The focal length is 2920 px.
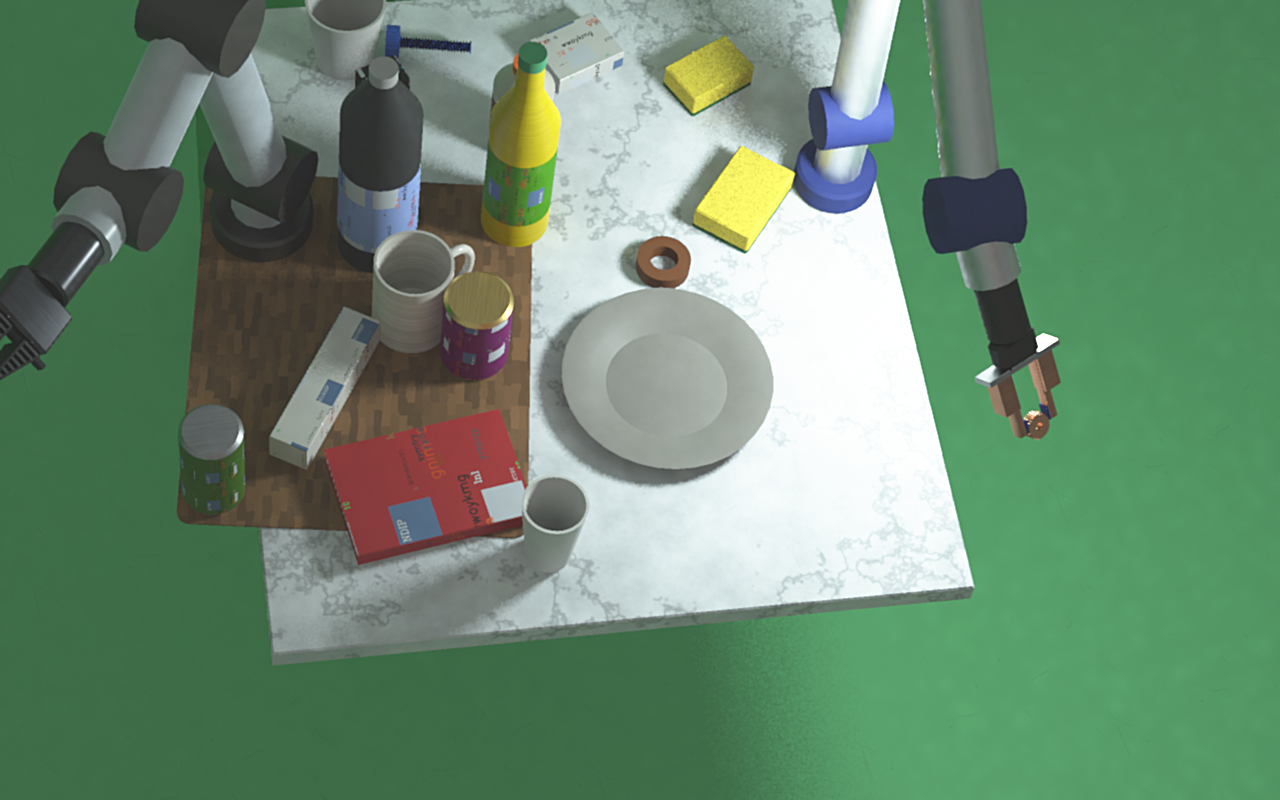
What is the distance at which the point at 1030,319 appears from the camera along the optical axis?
13.765 ft

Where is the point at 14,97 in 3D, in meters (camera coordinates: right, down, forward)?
(-0.904, -0.437, 4.221)

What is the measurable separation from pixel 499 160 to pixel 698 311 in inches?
11.14

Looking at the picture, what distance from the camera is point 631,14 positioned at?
3.468 meters

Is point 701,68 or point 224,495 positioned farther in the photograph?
point 701,68

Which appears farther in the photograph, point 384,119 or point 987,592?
point 987,592

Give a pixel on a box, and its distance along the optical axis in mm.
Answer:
[580, 52], 3395 mm

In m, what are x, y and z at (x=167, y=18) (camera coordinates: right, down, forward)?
(-0.447, -0.361, 2.762)

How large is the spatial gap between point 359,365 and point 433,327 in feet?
0.295

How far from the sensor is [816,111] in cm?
325.0

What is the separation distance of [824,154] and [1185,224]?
1183 millimetres

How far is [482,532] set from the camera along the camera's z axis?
120.85 inches

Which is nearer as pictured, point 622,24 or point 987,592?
point 622,24

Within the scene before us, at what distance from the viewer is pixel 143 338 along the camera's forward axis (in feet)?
13.217

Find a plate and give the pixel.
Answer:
[667,378]

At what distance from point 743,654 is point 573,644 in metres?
0.226

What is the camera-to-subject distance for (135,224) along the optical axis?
278.6 cm

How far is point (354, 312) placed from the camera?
3.159m

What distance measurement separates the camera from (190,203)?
13.630ft
